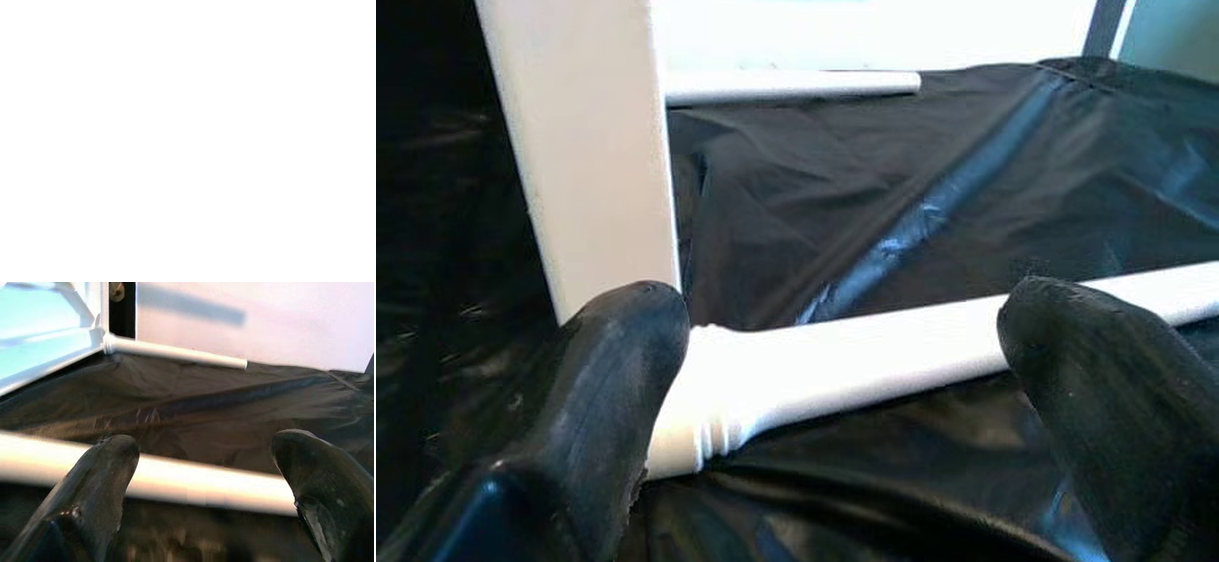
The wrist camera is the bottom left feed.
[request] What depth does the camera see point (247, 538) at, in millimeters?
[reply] roughly 157mm
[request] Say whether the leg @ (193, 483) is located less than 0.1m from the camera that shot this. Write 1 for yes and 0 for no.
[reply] 0
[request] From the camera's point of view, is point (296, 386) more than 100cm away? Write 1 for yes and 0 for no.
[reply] 0
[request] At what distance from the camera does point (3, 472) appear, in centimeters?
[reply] roughly 17.8cm
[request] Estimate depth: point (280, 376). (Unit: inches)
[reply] roughly 23.8in
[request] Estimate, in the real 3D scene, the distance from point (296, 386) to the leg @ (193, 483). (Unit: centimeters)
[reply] roughly 43.0cm
